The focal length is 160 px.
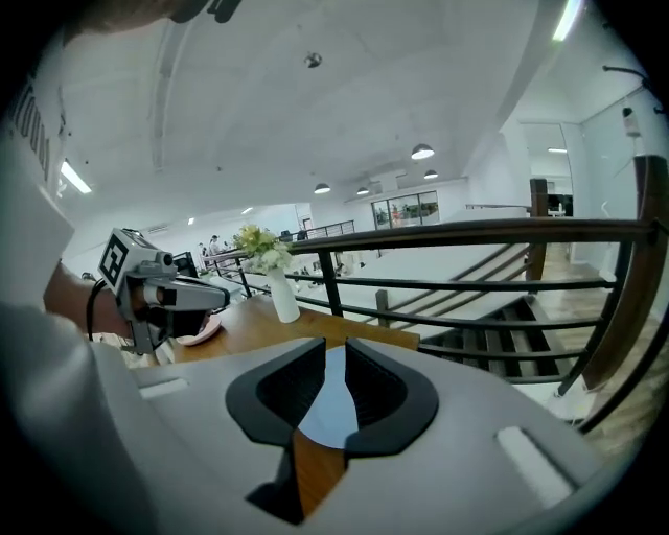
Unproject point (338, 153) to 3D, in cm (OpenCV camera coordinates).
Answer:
(9.9, -341.1, 437.9)

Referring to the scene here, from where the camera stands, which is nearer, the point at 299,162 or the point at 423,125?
the point at 423,125

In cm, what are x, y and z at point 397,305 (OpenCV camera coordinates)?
(95.8, 67.4, 226.8)

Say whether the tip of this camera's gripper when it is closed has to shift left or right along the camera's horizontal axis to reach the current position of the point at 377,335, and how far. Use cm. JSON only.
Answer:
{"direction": "right", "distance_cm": 14.0}

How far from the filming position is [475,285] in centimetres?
45.9

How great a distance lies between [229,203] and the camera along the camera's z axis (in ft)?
12.32

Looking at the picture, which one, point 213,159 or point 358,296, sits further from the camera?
point 213,159

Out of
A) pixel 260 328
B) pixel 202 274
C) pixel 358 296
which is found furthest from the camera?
pixel 358 296

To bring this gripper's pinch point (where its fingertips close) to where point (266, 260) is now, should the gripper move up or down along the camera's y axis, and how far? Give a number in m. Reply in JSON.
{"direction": "up", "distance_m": 0.056}

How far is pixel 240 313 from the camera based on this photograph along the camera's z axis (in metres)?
0.77

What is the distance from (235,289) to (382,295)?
6.473 ft

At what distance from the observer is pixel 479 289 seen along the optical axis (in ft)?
1.48

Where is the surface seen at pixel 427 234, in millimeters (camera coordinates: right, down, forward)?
(317, -93, 494)

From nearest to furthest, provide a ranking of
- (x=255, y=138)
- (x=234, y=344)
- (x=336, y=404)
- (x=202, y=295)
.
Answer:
(x=202, y=295)
(x=336, y=404)
(x=234, y=344)
(x=255, y=138)

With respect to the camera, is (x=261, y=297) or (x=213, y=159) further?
(x=213, y=159)

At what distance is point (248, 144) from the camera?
9.989 ft

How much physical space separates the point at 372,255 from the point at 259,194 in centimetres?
597.6

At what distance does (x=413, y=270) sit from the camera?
2035 mm

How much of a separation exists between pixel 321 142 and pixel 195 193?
11.678 ft

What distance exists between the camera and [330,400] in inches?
10.96

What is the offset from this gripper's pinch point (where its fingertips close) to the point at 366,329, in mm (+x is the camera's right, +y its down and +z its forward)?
(111, 174, 388)

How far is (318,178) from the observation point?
5572 millimetres

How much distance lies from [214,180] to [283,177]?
2.10 metres

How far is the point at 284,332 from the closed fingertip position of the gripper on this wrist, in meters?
0.54

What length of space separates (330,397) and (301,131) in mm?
4516

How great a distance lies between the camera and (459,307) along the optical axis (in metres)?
1.68

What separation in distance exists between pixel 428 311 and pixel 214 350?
7.710ft
